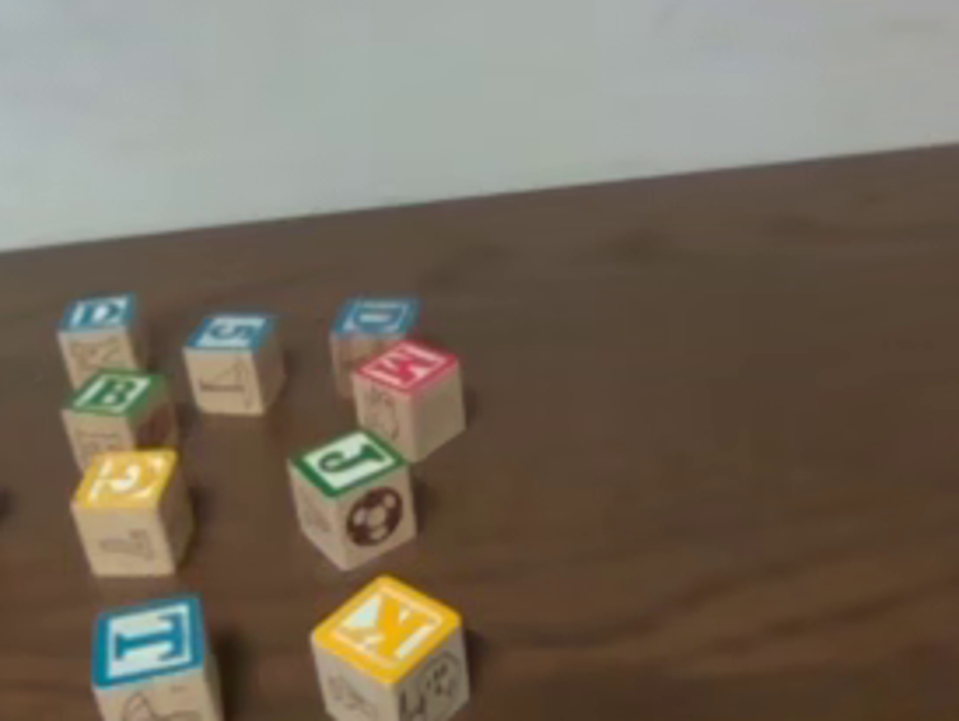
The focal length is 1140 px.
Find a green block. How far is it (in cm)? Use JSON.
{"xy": [351, 460], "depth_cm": 36.9}
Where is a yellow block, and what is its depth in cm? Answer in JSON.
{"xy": [390, 621], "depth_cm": 30.4}
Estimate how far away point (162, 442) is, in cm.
43.4
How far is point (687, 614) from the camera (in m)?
0.334
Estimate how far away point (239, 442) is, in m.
0.442
